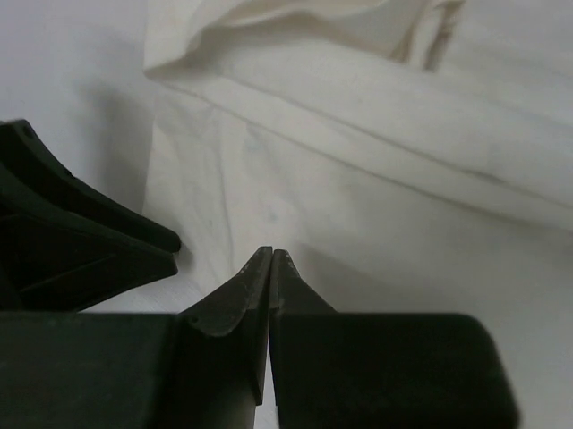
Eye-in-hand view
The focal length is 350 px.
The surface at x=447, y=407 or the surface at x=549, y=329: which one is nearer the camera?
surface at x=447, y=407
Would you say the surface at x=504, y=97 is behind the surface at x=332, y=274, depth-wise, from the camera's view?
no
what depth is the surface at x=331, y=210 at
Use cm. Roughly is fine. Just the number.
18
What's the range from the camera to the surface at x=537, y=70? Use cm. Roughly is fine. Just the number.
13
